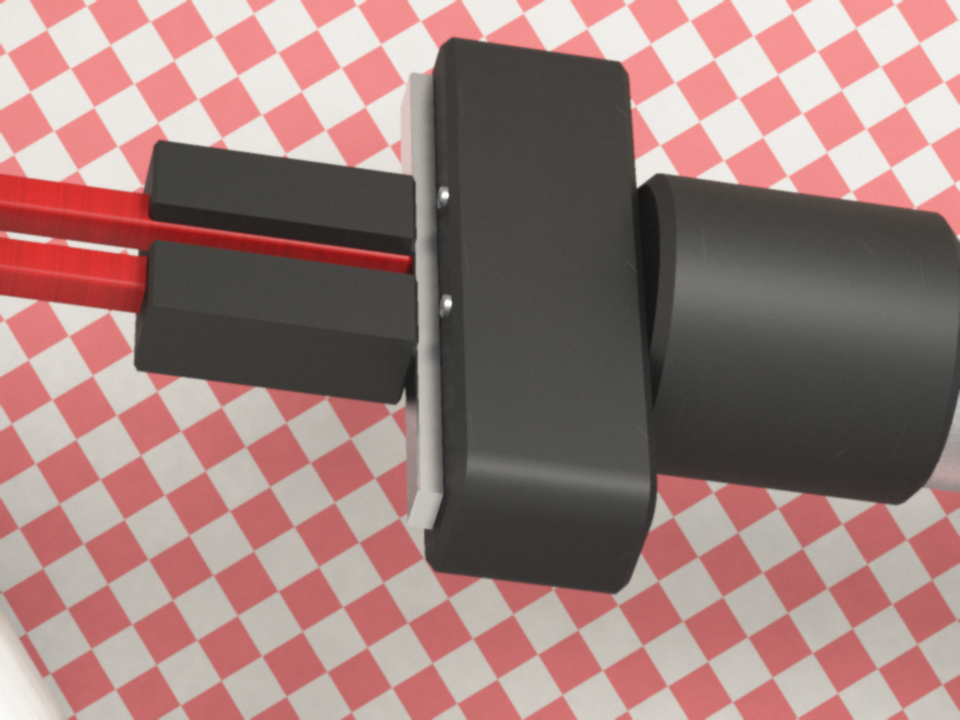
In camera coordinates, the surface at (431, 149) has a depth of 1017 millimetres.
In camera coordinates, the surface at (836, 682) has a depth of 1113 millimetres.
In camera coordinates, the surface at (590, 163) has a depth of 1008 millimetres.
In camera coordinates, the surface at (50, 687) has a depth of 1107 millimetres.
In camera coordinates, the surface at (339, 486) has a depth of 1117 millimetres.
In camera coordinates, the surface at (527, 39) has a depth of 1135 millimetres.
